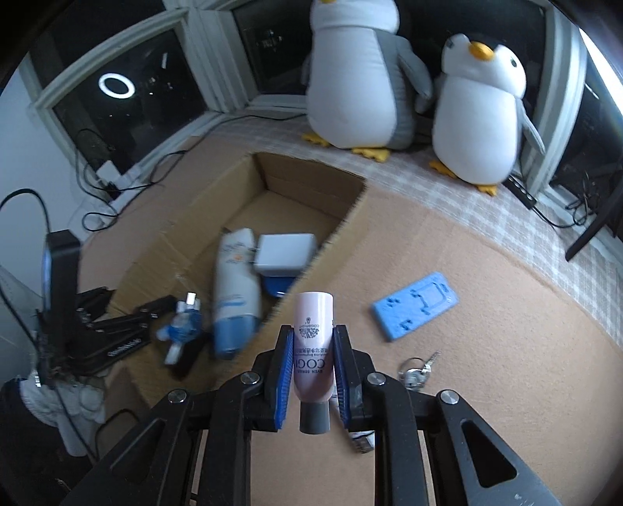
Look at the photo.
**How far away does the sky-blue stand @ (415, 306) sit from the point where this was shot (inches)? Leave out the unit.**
7.7

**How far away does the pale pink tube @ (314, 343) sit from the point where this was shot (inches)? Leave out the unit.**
4.0

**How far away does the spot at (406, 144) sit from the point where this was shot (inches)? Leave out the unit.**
11.6

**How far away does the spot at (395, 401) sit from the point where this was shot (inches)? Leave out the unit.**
2.5

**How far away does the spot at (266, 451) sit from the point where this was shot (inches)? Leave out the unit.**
6.2

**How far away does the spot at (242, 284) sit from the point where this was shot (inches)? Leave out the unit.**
8.1

